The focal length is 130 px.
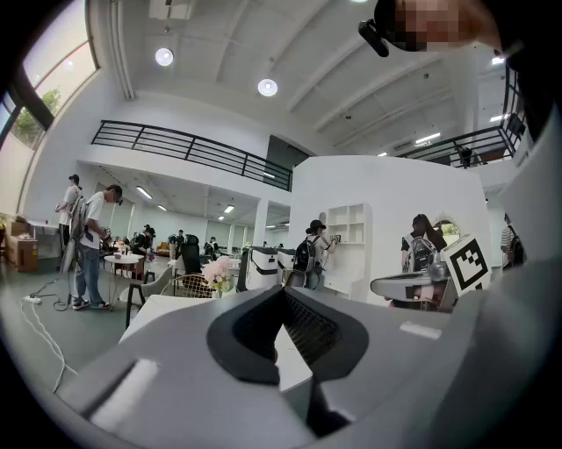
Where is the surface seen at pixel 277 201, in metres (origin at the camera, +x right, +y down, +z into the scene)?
(-0.105, -0.622, 3.827)

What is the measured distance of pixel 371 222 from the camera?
1.98 meters

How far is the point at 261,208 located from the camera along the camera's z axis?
11.720 ft

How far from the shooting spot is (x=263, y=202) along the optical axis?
3621 mm

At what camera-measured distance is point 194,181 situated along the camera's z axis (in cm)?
275.6

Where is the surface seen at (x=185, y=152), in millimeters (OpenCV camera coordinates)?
(-2472, -1839, 2780)

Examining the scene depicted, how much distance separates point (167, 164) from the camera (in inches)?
95.33

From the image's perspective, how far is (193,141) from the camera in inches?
112.54

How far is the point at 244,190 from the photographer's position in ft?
11.09

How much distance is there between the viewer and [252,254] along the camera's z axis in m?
2.49

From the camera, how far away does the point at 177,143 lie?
2.67 m
